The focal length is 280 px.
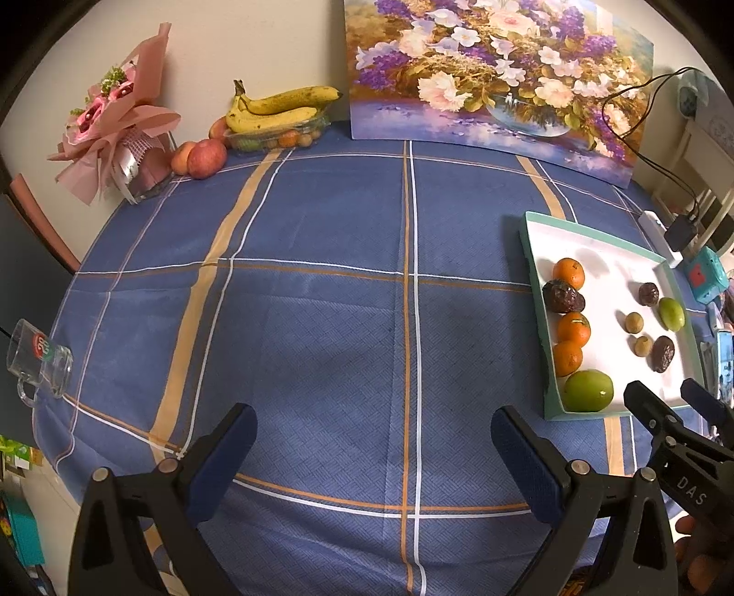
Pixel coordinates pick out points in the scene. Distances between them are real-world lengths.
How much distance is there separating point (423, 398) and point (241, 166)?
455 millimetres

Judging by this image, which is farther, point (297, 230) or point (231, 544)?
point (297, 230)

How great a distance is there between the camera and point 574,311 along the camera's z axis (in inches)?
8.58

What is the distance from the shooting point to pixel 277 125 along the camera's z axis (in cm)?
35.6

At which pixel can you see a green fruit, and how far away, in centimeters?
[588, 391], 17.5 centimeters

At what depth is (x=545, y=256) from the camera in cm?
27.5

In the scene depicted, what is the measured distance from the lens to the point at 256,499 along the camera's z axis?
17.7 centimetres

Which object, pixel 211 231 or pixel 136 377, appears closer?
pixel 136 377

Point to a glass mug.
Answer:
[41, 362]

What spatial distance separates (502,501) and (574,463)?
0.493ft

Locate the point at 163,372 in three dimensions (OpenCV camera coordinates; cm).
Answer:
(-21.2, 5.1, 22.7)

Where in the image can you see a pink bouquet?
(115, 124)

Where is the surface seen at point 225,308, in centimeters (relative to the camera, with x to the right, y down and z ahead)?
(-14.7, -1.4, 25.8)

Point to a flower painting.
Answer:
[496, 78]

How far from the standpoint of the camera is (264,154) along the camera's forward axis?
404mm

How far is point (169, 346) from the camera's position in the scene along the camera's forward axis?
241mm

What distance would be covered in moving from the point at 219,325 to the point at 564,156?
23.86 inches

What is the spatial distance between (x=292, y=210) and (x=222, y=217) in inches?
4.15

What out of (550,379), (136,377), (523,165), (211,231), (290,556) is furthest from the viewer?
(523,165)

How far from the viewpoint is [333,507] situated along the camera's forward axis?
0.176 m

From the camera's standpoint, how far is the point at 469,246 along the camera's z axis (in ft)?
0.933
